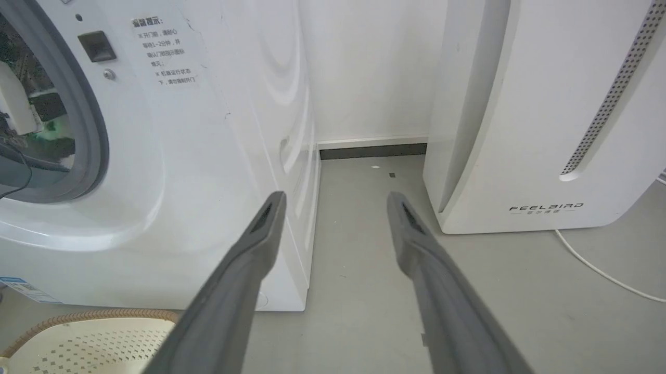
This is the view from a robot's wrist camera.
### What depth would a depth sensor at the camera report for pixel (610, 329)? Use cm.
41.3 centimetres

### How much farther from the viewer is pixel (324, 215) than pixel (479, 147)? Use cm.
27.6 centimetres

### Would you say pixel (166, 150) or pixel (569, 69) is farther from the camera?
Pixel (569, 69)

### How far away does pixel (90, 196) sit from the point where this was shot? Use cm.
31.6 centimetres

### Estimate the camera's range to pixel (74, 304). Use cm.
51.4 centimetres

